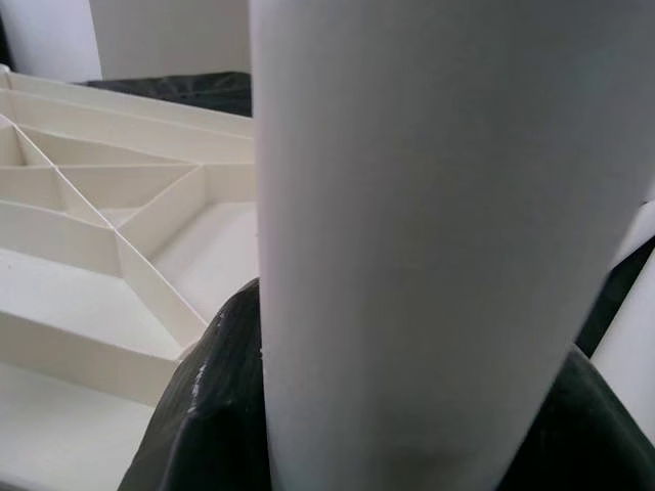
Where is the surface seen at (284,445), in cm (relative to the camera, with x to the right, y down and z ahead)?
(-0.6, 2.8, 5.7)

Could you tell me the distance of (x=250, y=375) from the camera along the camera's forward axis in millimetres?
58

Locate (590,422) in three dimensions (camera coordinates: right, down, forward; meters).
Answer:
(0.038, 0.026, 0.059)

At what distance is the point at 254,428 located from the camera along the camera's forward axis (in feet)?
0.185

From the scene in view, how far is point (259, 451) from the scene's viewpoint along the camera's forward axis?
58 mm

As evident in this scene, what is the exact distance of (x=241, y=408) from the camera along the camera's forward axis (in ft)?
0.182

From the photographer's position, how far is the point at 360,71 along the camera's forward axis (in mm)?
43

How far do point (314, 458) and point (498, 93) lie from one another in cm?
5.0

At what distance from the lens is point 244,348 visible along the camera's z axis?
62mm

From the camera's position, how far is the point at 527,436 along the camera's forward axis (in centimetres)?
6.0

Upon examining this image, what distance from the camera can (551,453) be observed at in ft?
0.193

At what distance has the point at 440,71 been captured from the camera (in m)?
0.041

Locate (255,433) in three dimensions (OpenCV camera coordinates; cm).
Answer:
(-1.0, 2.6, 5.7)
